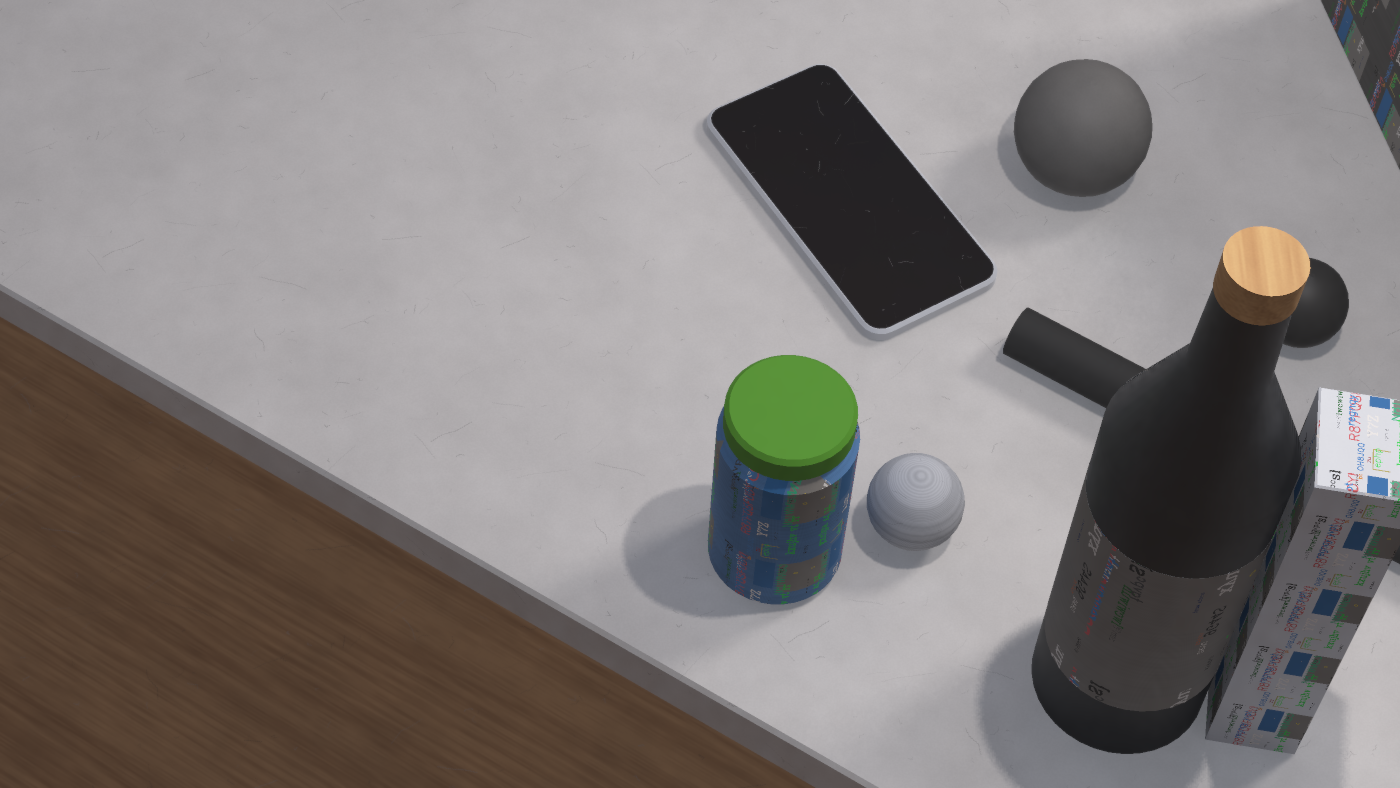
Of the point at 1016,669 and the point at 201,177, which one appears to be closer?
the point at 1016,669

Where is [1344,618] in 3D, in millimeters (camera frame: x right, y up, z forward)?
(253, -88, 1037)

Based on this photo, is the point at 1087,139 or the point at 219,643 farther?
the point at 219,643

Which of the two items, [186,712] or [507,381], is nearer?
[507,381]

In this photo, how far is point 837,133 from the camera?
130.8 cm

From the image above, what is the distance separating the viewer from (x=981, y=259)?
1267 mm

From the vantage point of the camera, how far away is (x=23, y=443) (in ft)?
6.66

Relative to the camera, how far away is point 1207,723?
3.726 ft

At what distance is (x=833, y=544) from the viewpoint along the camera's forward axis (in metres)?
1.14

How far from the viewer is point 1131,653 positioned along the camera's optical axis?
3.480ft

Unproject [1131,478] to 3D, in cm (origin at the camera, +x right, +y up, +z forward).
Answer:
(16.1, -3.1, 98.2)

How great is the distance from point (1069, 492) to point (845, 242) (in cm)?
16.7

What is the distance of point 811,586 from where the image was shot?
1.15 meters

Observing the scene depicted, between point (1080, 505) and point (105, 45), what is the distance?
0.58 m

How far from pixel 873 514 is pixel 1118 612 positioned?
15.4cm

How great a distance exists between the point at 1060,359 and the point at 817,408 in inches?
7.13

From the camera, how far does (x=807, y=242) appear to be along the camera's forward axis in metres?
1.27
